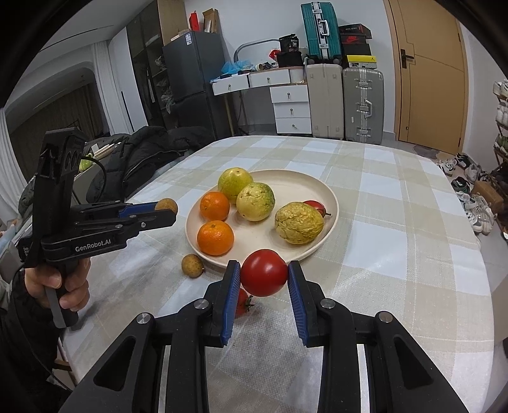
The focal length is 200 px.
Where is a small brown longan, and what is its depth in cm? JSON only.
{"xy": [192, 265], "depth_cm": 19.2}
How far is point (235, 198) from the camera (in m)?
0.265
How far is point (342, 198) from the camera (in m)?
0.272
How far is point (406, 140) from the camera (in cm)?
162.9
